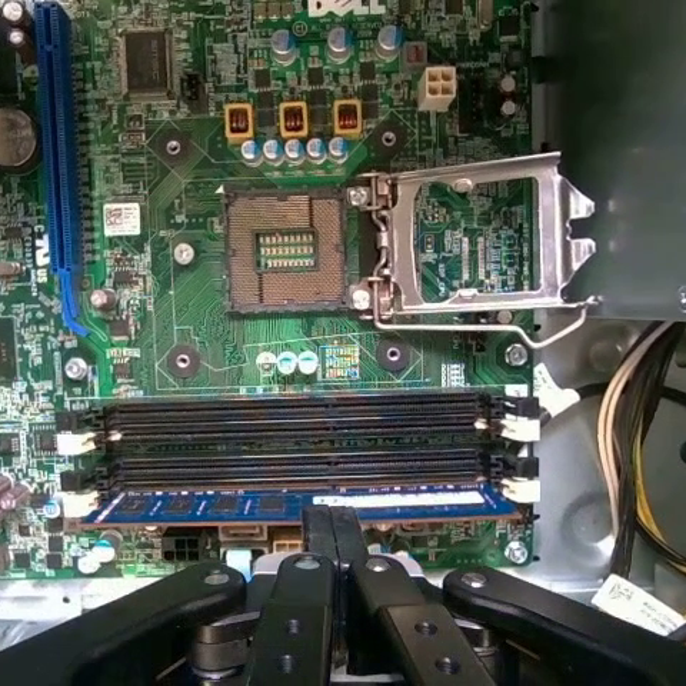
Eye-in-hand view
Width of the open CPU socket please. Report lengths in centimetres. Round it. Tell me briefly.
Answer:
Best guess: 4 cm.
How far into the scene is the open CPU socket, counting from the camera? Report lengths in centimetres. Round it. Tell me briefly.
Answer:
It's roughly 20 cm from the lens.
